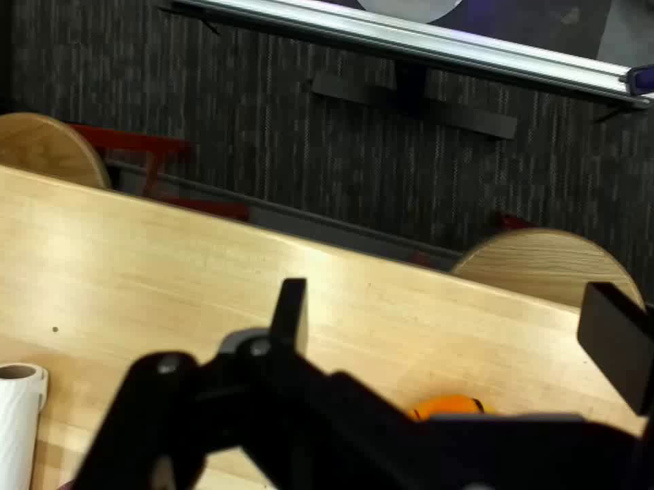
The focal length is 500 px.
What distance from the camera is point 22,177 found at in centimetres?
57.6

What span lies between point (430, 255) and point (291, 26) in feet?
3.065

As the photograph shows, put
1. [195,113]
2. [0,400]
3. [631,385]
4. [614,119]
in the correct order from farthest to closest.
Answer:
[195,113] → [614,119] → [0,400] → [631,385]

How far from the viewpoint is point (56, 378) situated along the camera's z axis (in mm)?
581

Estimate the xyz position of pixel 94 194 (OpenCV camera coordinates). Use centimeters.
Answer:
(-25.4, -5.6, 56.3)

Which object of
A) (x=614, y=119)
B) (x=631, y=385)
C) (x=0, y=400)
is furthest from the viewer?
(x=614, y=119)

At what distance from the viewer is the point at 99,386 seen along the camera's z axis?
0.571 meters

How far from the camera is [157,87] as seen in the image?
64.80 inches

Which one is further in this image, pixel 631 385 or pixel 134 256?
pixel 134 256

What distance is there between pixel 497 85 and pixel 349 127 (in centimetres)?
45.6

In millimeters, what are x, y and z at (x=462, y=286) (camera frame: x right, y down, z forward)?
(137, 42, 496)

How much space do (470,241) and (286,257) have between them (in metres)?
1.086

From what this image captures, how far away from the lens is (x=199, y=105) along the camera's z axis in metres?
1.624

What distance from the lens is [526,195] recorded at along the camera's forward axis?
1460 millimetres

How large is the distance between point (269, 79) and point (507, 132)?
0.742 m

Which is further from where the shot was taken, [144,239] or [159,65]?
[159,65]

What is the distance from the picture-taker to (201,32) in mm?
1603

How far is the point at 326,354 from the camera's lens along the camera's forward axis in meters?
0.522

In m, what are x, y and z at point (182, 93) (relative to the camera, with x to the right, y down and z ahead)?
(-0.461, -0.486, 1.632)

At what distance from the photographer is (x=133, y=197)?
560mm

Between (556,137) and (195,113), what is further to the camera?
(195,113)

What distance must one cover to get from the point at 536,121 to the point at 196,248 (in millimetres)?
1228

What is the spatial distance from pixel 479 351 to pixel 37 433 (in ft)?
1.646
